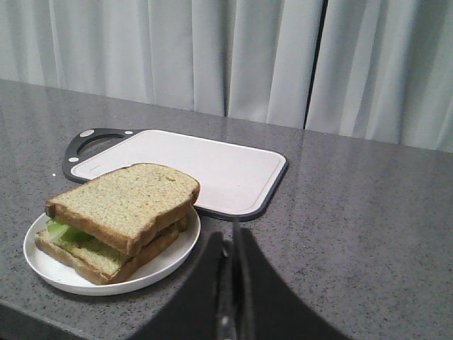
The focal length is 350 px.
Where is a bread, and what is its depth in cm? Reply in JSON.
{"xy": [123, 205], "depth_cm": 35.3}
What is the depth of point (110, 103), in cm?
90.8
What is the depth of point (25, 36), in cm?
99.1
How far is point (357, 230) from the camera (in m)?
0.447
